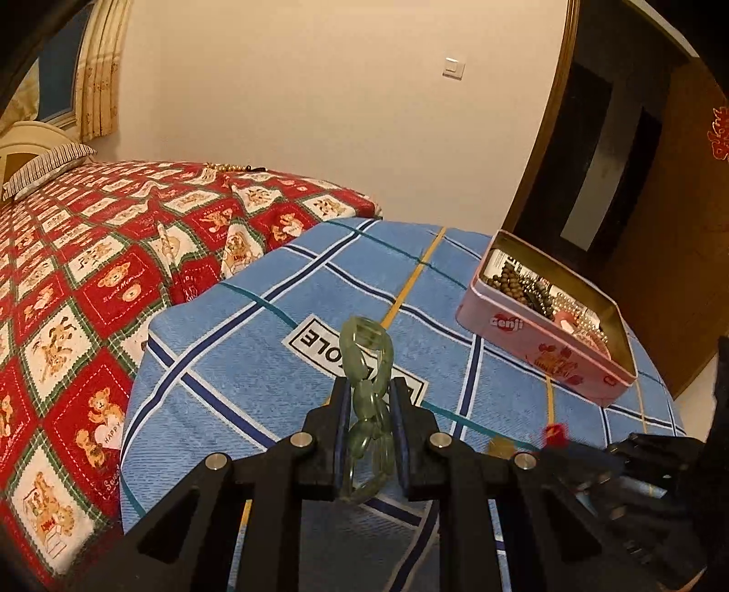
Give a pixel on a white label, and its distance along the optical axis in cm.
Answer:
(319,342), 18.2 cm

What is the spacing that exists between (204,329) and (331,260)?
0.432 ft

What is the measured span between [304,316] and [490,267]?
0.234 meters

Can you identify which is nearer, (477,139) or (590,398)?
(590,398)

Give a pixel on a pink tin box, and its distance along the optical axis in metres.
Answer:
(542, 342), 0.199 metres

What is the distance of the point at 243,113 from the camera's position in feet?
3.770

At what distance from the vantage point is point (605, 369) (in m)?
0.174

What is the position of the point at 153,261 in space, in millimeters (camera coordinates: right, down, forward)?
(-202, -50, 206)

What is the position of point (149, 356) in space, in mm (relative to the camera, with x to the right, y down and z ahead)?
(-131, 25, 130)

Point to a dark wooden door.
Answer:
(661, 182)

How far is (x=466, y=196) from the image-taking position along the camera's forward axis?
3.811 feet

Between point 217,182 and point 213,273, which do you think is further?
point 217,182

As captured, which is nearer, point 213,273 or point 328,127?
point 213,273

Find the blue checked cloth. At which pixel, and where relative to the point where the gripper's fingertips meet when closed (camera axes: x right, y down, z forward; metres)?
[255,346], offset (-0.066, -0.015, 0.027)

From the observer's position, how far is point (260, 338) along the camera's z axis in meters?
0.164

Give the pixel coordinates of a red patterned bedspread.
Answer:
(91,273)

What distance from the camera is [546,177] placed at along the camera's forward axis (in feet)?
6.761

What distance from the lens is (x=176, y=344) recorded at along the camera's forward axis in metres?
0.136

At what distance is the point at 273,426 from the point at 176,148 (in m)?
2.166

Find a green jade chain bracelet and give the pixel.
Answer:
(365, 346)

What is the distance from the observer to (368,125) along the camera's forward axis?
3.549 feet

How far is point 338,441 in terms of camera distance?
0.263 ft
